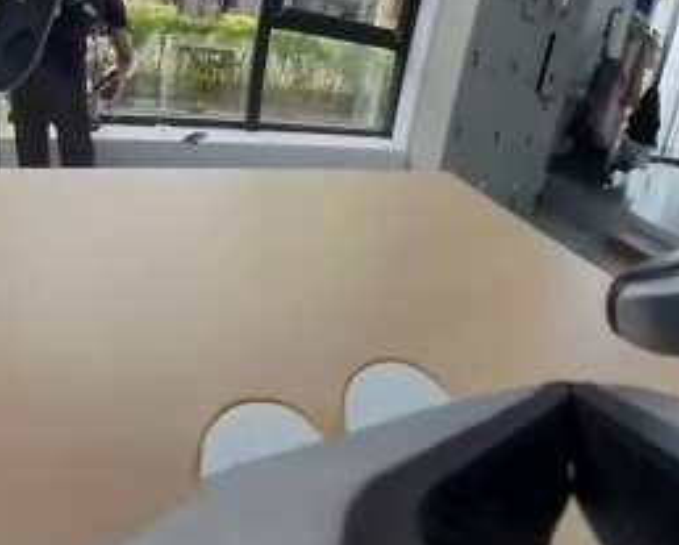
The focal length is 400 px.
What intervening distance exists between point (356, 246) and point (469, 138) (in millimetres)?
1816

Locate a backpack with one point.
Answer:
[25,19]

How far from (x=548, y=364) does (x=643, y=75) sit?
3146 mm

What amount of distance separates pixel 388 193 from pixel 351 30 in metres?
1.949

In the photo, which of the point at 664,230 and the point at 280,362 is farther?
the point at 664,230

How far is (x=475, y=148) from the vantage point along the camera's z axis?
2185mm

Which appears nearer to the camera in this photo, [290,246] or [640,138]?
[290,246]

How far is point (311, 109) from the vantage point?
2541 millimetres

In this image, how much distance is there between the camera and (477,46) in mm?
1834

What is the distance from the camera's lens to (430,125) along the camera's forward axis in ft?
7.359

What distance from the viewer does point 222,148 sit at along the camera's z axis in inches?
88.37

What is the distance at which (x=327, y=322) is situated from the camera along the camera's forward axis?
470 millimetres

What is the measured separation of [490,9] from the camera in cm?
171.8

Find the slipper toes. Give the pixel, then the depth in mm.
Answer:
(396, 393), 349 mm

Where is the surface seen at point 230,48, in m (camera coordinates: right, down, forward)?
(-0.716, -1.209, 2.240)

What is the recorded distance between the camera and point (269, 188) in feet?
2.604

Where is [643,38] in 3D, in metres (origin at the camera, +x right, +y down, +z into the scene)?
(2.144, -1.800, 2.024)

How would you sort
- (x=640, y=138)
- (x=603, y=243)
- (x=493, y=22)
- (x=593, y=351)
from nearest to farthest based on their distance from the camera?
1. (x=593, y=351)
2. (x=493, y=22)
3. (x=603, y=243)
4. (x=640, y=138)

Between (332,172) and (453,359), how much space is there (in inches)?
23.33
